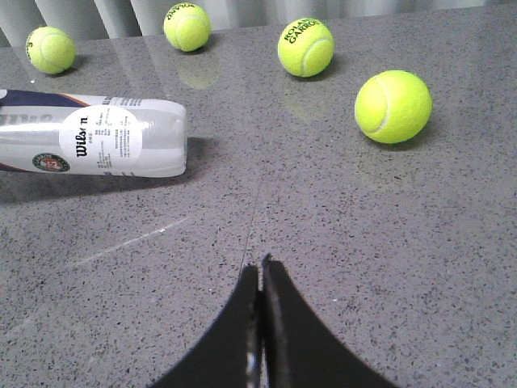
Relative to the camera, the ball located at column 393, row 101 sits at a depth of thirty-five centimetres.
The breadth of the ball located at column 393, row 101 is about seven centimetres.
